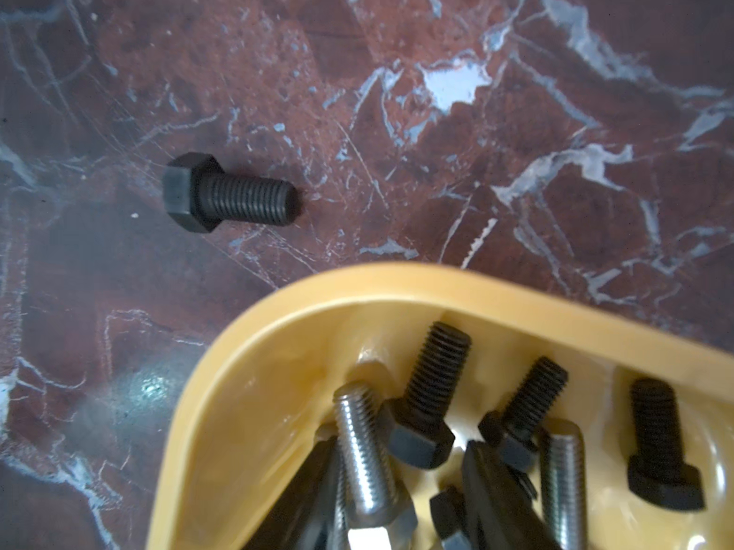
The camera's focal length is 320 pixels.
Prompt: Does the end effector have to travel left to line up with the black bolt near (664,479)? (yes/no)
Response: No.

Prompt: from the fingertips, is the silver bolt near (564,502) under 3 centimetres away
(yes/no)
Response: No.

